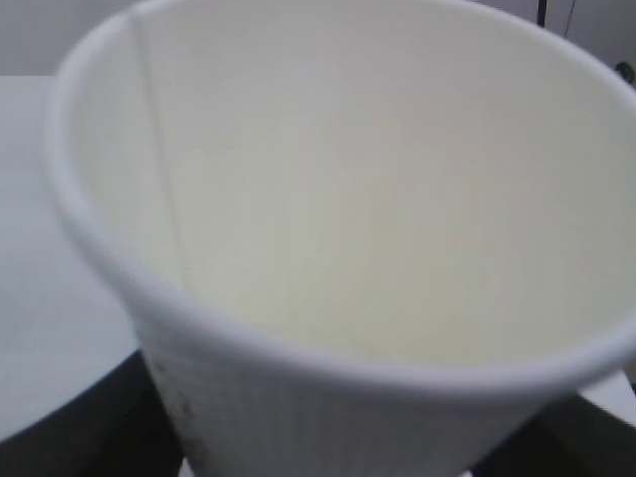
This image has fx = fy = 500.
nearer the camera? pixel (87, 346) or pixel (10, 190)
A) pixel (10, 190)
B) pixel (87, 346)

B

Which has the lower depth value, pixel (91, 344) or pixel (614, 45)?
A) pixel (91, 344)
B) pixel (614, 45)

A

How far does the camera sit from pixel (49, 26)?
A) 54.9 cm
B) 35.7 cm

A

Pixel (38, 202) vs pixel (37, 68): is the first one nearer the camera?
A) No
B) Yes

B

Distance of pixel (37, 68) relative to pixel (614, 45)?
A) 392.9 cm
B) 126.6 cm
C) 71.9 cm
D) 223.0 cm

B

